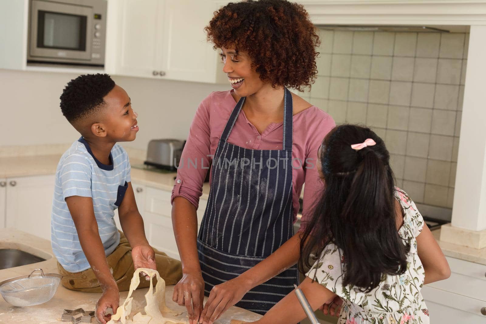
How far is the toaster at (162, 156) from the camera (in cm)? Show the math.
Edges: (147, 149), (181, 156)
True size ≈ 22.2 cm
Size in the image = √((181 − 147)² + (156 − 149)²) = 35 px
Focal length ≈ 530 px
Distance = focal length × true size / size in the image = 530 × 22.2 / 35 = 336.2 cm
